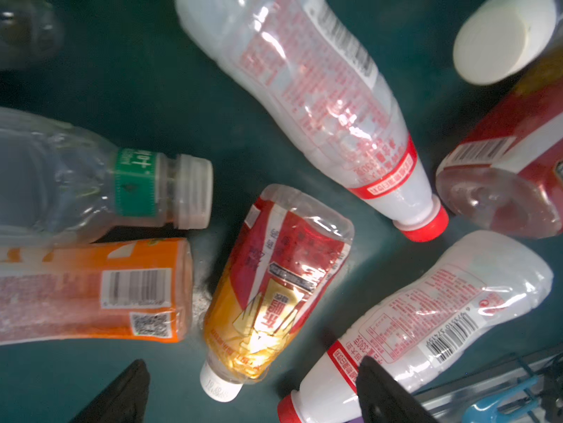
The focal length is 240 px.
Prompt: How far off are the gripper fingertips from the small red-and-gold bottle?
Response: roughly 3.9cm

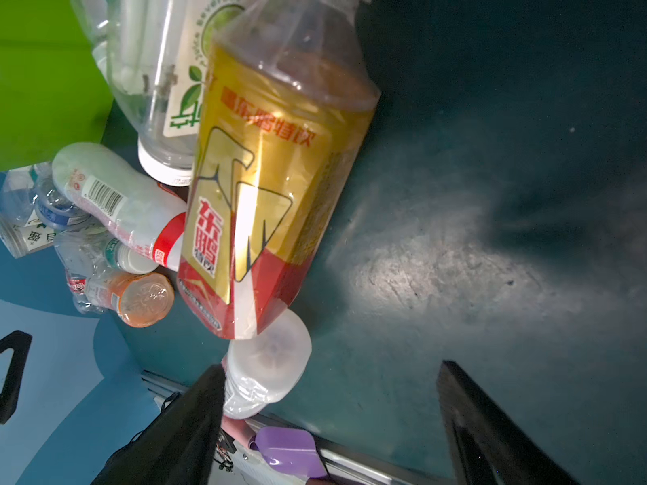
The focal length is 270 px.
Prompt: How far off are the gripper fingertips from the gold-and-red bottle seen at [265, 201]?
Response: roughly 6.2cm

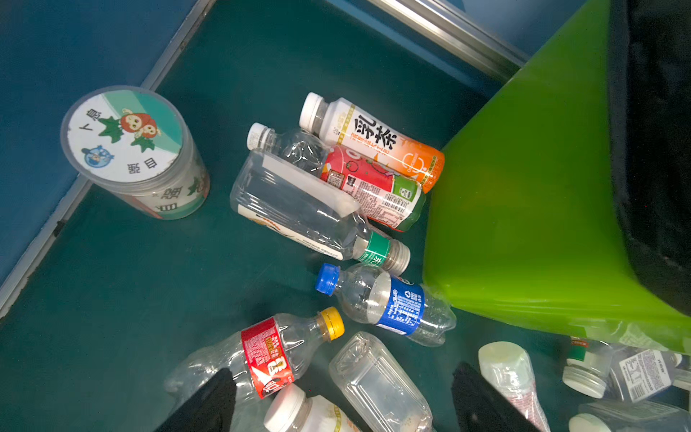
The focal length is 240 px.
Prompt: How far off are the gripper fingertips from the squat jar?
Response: roughly 21.7cm

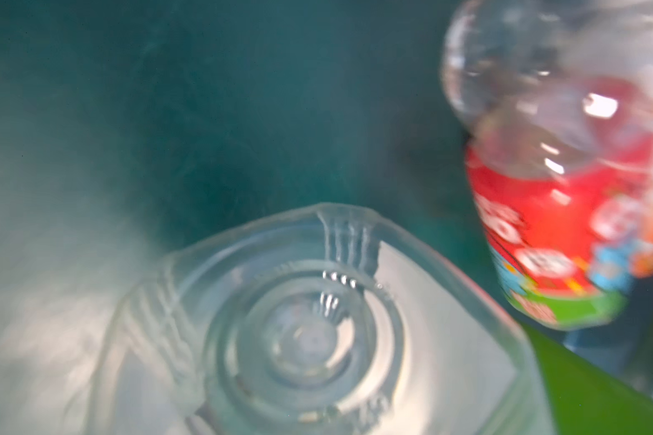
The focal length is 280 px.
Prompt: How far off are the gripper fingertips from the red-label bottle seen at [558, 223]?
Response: roughly 10.8cm

